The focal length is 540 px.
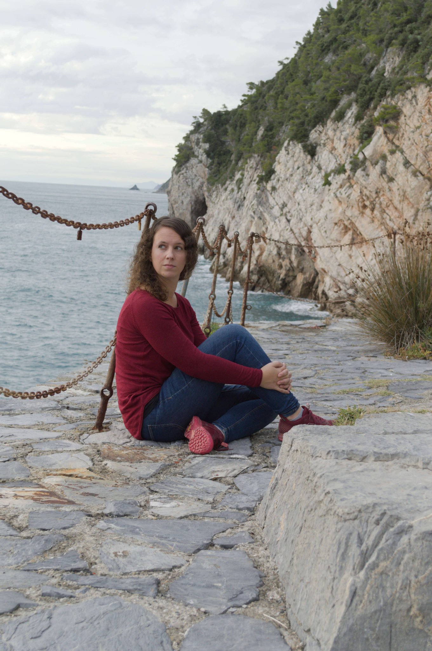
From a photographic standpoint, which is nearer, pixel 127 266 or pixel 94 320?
pixel 127 266

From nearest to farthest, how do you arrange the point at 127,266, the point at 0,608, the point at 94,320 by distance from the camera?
the point at 0,608, the point at 127,266, the point at 94,320

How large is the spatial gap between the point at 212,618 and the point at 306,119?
25674mm

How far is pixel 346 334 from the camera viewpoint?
29.0ft

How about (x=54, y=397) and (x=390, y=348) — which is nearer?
(x=54, y=397)

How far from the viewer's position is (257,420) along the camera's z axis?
337cm

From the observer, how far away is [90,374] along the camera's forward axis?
19.9 feet

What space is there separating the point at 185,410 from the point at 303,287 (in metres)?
22.3

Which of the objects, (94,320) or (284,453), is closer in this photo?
(284,453)

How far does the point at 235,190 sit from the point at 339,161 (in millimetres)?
15949

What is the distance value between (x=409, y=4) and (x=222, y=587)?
853 inches

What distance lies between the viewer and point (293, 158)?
1023 inches

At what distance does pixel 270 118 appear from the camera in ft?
109

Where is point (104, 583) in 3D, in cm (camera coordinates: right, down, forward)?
(-34, 80, 167)

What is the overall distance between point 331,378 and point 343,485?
4.09 metres

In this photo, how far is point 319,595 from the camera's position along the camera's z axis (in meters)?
1.38

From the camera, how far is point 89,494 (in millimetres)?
2443

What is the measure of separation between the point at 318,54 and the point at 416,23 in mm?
10732

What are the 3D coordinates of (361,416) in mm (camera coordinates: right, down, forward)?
(1019, 637, 3764)

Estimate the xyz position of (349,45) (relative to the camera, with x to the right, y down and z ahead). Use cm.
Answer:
(617, -1289, 2473)

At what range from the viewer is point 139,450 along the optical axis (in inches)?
125

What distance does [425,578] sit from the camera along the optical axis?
4.09 ft

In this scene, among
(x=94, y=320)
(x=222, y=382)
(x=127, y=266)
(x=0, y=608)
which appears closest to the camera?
(x=0, y=608)
